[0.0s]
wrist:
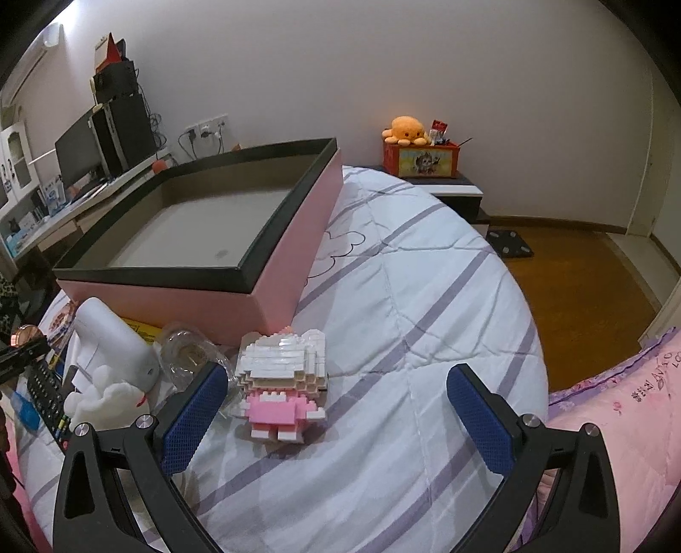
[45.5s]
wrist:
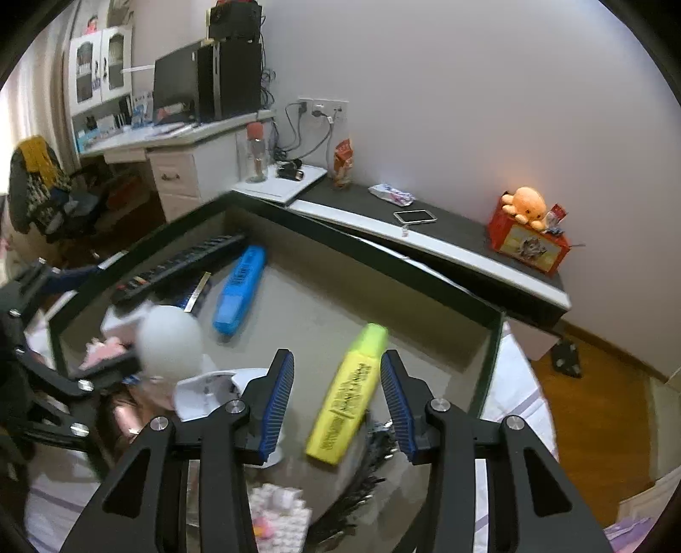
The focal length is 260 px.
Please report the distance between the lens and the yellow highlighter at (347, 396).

I'd say 15.1 cm.

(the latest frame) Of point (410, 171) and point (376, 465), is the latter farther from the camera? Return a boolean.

False

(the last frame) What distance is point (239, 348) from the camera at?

The camera is 18.7 cm from point (239, 348).

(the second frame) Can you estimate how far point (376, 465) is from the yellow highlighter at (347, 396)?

Just about 4.8 cm.

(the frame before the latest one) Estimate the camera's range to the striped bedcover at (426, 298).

Approximately 15.5 cm.

